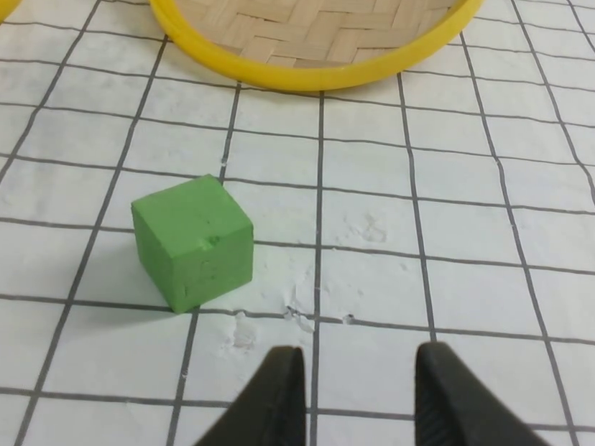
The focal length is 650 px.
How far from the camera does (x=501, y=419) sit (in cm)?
8.5

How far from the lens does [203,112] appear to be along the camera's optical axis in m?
0.354

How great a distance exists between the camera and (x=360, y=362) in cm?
24.9

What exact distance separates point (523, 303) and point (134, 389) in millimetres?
162

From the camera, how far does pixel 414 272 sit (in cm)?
28.4

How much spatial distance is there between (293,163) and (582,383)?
16.7 cm

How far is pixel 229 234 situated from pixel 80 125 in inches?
5.38

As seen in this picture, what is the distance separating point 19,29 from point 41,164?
0.127 meters

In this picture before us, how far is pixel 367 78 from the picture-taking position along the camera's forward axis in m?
0.363

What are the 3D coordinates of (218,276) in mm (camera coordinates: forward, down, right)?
(256, 21, -31)

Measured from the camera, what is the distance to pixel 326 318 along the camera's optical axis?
262mm

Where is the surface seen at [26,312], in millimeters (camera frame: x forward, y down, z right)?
(253, 34, -102)

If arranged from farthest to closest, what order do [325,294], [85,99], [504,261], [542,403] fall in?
1. [85,99]
2. [504,261]
3. [325,294]
4. [542,403]

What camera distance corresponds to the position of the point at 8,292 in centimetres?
25.9

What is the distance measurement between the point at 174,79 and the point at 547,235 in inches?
8.61

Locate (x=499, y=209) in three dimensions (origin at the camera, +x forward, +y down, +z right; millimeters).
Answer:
(320, -7, 101)

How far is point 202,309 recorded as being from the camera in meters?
0.260

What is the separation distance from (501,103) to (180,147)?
19.4 cm

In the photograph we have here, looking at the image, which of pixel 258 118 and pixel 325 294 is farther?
pixel 258 118

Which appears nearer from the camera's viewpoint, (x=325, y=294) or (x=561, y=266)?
(x=325, y=294)

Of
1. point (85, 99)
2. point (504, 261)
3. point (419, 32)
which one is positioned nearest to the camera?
point (504, 261)

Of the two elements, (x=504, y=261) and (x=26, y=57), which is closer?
(x=504, y=261)

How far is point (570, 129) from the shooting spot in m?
0.376
